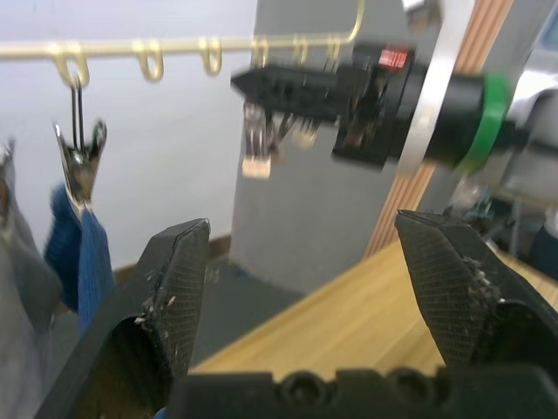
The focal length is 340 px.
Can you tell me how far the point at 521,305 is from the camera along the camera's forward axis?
0.061m

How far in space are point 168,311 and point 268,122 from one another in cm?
12.5

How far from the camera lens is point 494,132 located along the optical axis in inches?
6.16

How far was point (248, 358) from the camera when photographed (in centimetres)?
33.3

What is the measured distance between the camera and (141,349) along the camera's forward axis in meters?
0.065

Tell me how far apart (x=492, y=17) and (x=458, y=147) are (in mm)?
398

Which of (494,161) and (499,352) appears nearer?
(499,352)

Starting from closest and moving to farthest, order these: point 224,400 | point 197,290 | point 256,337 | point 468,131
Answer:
point 224,400 < point 197,290 < point 468,131 < point 256,337

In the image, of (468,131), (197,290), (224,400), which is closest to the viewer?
(224,400)

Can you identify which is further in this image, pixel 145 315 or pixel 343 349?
pixel 343 349

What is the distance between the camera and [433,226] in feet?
0.275

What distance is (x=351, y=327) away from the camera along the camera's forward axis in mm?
387

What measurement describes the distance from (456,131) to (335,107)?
5.9cm

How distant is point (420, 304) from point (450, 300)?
0.062 feet

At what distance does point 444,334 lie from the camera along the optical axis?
7.8 centimetres

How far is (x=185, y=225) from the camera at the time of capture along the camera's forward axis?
9.7 centimetres

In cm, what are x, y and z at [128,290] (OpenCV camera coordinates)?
(-3.0, 1.7, 6.7)

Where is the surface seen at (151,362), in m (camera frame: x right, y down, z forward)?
(-0.026, 0.031, 0.067)

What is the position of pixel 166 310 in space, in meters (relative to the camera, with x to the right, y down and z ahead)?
(-0.023, 0.021, 0.068)

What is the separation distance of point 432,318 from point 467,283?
0.020 m

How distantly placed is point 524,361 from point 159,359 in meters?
0.070

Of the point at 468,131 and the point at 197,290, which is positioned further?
the point at 468,131

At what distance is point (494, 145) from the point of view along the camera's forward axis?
0.163 m
